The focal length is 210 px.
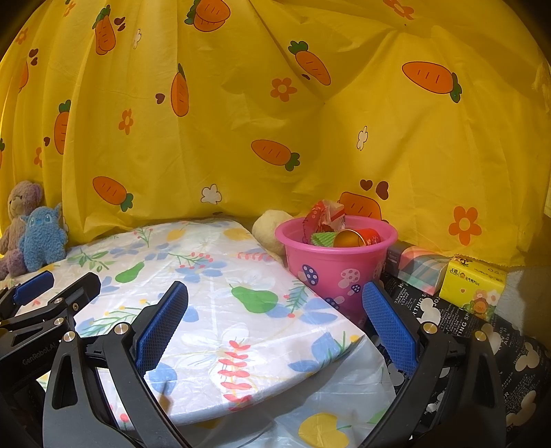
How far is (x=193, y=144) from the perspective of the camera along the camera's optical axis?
20.67 inches

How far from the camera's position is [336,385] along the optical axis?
0.738ft

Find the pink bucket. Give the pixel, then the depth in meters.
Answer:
[336, 265], 0.319 meters

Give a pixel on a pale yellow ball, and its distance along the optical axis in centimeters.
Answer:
(269, 227), 60.3 centimeters

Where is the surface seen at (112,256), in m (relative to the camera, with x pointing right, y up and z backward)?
(-0.434, -0.084, -0.447)

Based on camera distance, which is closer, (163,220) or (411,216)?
(411,216)

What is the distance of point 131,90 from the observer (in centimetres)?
43.6

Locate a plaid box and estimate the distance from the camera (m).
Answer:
[418, 271], 0.377 m

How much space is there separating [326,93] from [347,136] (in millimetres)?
172

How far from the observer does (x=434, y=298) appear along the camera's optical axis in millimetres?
341

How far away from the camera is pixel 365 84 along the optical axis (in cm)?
45.7

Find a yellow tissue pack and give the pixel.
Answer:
(474, 284)

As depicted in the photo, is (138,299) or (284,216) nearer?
(138,299)

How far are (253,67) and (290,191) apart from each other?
44.9cm

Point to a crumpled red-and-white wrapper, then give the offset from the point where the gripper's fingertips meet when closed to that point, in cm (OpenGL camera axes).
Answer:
(325,215), offset (11.3, 5.8, -32.9)

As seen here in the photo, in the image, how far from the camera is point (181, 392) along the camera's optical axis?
0.159m

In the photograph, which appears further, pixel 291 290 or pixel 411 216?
pixel 411 216

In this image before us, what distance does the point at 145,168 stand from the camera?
52.5 centimetres

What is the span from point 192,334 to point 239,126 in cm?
60.8

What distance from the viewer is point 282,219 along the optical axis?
618 millimetres

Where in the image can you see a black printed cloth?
(508, 363)

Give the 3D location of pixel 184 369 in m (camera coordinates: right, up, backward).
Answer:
(-0.103, -0.167, -0.189)

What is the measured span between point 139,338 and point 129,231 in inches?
26.55
